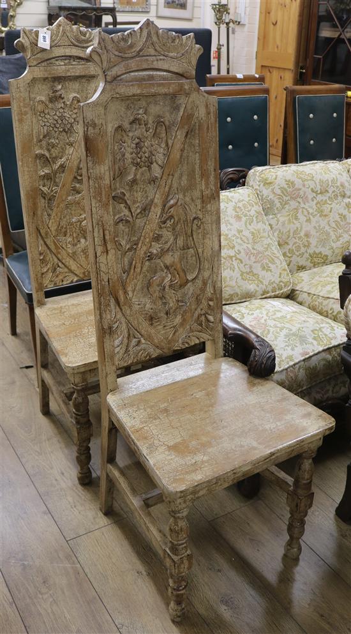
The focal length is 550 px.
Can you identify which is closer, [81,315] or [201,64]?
[81,315]

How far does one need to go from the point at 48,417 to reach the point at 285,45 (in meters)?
4.93

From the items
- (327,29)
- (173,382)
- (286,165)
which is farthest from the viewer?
(327,29)

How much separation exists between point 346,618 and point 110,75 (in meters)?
1.38

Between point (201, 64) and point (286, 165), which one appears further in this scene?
point (201, 64)

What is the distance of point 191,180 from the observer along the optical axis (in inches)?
54.6

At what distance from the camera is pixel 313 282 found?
2215 mm

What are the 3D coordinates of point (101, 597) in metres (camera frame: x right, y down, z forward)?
(-0.19, 0.71, 1.40)

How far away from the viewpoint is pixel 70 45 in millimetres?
1708

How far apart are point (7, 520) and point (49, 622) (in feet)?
1.22

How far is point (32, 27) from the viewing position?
19.0ft

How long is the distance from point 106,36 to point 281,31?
5218mm

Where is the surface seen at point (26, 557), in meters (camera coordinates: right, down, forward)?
(-0.41, 0.65, 1.51)

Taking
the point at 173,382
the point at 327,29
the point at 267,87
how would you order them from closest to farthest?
1. the point at 173,382
2. the point at 267,87
3. the point at 327,29

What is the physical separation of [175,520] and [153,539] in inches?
7.3

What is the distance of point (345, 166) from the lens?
8.05ft

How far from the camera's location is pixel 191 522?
1638mm

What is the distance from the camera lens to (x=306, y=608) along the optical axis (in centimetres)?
138

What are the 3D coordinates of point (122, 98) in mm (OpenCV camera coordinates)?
(-117, -487, 1233)

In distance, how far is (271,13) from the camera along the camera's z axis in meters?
5.84

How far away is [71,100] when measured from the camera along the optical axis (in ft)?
5.75

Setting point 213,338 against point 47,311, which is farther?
point 47,311

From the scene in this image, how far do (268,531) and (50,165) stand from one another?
4.28ft
